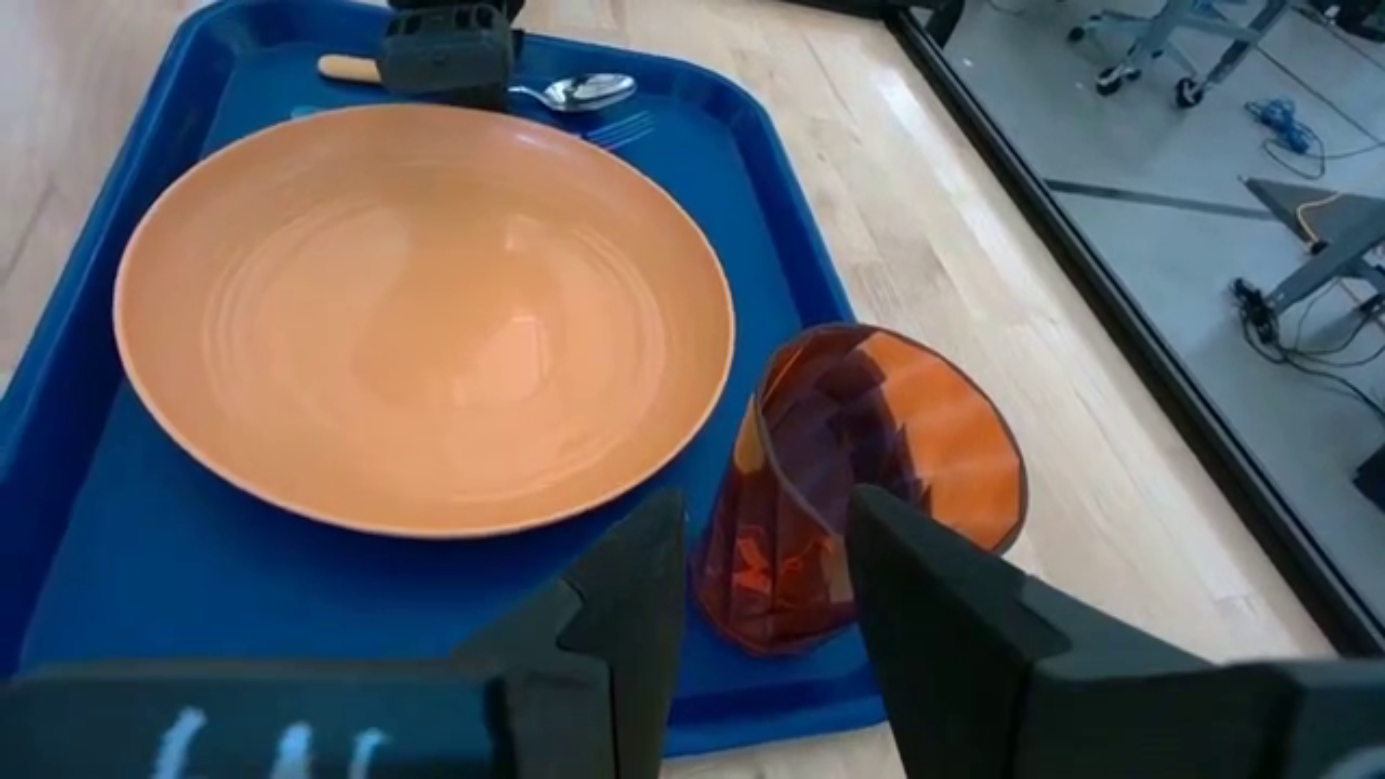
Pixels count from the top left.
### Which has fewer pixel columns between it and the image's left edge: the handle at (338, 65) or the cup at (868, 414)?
The handle

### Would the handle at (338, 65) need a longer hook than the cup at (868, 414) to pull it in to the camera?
Yes

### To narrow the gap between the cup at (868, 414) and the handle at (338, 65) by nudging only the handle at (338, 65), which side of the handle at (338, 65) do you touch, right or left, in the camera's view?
Left

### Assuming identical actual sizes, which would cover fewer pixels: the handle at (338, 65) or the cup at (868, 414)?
The handle

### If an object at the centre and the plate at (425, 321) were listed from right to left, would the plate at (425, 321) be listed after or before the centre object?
After

